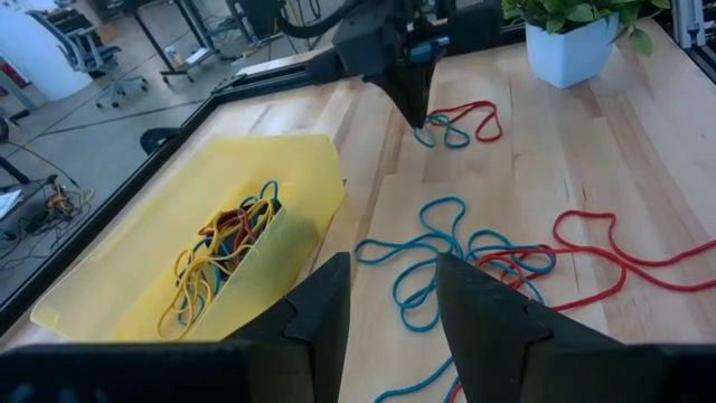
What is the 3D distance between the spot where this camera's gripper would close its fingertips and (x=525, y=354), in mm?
54

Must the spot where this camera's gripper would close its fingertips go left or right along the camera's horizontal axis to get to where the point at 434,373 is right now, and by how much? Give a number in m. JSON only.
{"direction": "right", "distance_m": 0.037}

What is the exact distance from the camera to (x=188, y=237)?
42.4 centimetres

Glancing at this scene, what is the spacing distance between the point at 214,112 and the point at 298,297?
2.368ft

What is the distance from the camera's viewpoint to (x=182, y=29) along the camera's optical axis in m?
4.461

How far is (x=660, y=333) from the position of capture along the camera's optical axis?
21.0 cm

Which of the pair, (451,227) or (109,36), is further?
(109,36)

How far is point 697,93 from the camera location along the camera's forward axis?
13.47 inches

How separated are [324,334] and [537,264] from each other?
9.47 inches

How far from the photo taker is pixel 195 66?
12.626 ft

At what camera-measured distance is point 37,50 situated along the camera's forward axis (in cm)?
364.4

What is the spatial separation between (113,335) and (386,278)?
0.272 meters

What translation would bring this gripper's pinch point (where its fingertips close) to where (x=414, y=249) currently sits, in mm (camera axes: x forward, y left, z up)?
(202, -36, -19)

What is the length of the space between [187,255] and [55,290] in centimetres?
11.5

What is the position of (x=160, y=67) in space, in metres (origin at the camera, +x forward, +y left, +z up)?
(3.952, 2.208, 1.507)

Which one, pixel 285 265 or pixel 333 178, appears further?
pixel 333 178

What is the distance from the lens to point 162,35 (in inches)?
165.71

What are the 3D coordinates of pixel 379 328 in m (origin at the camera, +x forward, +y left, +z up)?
(0.267, -0.014, -0.091)

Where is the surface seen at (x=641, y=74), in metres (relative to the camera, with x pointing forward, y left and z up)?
(0.389, -0.305, 0.141)

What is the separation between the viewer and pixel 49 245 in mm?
2327

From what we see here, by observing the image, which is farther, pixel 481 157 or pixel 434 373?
pixel 481 157

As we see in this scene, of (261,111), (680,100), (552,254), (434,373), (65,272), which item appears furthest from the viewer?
(261,111)

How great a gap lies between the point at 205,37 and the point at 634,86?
4.308 m

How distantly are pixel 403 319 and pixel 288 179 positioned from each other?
24.1 cm

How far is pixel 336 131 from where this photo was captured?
50.5cm

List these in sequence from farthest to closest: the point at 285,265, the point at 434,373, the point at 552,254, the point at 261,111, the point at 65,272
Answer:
the point at 261,111 > the point at 65,272 > the point at 285,265 > the point at 552,254 > the point at 434,373

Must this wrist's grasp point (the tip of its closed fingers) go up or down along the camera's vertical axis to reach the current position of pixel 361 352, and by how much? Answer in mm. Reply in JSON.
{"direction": "down", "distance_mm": 86}
